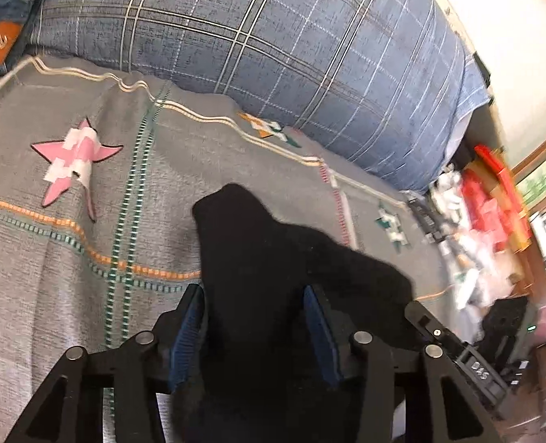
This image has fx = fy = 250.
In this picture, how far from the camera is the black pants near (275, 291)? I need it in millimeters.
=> 133 mm
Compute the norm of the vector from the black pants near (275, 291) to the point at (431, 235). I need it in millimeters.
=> 502 mm
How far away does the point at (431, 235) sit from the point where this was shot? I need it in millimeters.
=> 485 mm
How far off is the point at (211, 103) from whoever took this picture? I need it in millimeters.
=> 283 mm
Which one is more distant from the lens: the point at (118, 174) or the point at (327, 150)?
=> the point at (327, 150)
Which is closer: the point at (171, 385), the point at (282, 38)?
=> the point at (171, 385)
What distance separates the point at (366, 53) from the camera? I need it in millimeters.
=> 310 mm
